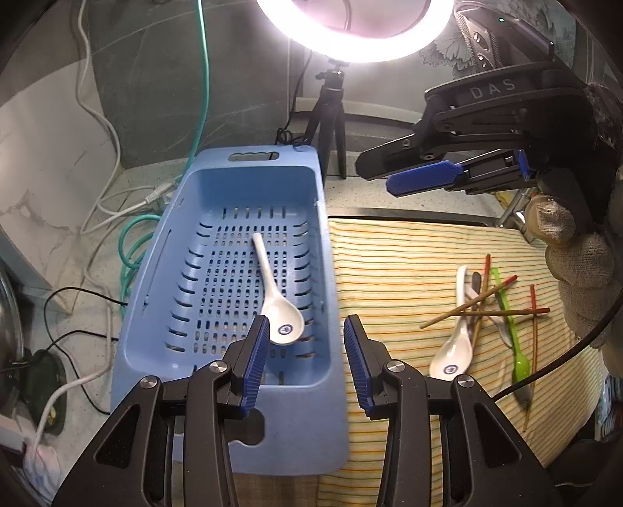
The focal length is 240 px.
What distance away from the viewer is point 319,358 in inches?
7.40

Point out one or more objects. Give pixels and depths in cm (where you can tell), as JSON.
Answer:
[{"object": "green utensil", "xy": [521, 365]}, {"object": "black tripod", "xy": [331, 117], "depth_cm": 28.7}, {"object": "striped cloth", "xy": [393, 265], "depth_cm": 26.4}, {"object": "blue slotted basket", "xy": [164, 273], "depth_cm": 21.8}]

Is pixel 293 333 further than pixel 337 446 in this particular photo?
Yes

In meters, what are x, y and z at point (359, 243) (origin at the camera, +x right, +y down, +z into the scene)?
(0.062, -0.018, 0.282)

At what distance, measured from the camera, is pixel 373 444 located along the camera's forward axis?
0.147m

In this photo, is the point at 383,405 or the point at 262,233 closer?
the point at 383,405

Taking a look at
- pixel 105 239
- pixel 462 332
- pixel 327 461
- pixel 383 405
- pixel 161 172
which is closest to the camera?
pixel 383 405

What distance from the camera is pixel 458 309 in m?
0.209

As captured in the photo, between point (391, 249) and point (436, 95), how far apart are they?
22.0cm

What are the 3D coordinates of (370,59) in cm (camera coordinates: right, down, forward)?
(8.1, -25.5, 22.0)

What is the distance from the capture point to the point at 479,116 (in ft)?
0.225

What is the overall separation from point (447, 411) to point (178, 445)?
16.2 cm

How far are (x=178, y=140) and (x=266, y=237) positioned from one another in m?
0.263

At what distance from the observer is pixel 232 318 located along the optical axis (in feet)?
0.796

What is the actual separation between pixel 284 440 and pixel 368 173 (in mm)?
177

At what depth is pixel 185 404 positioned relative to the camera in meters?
0.064

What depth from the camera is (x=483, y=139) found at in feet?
0.289

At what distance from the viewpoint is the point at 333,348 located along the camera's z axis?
0.160 metres
